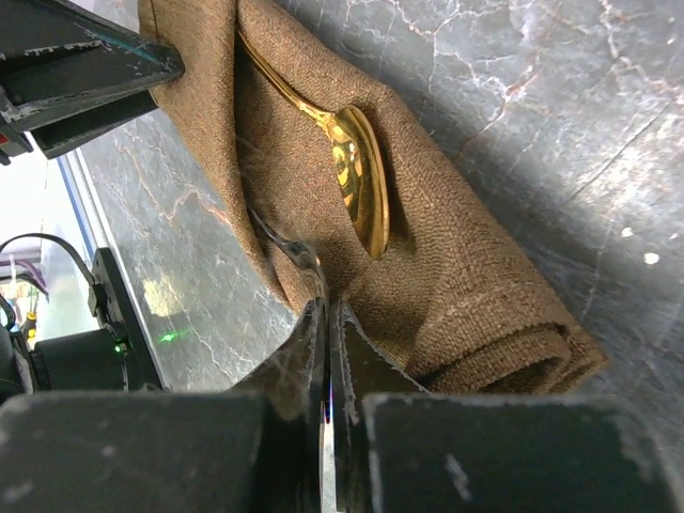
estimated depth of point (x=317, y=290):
17 cm.
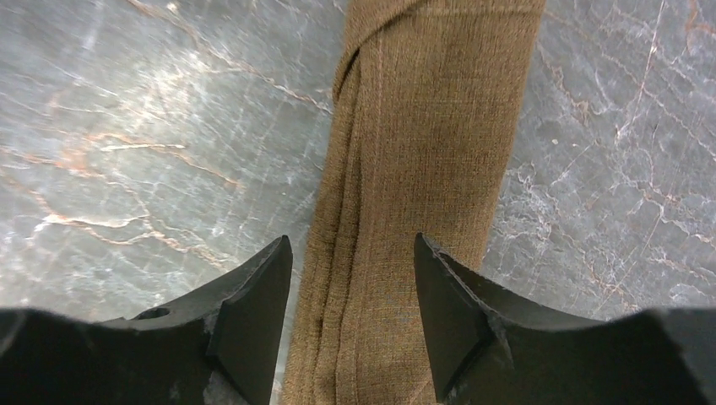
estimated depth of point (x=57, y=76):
15 cm.
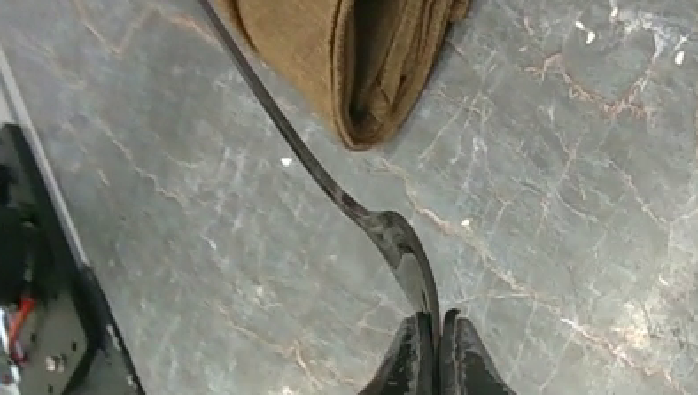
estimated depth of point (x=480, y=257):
26 cm.
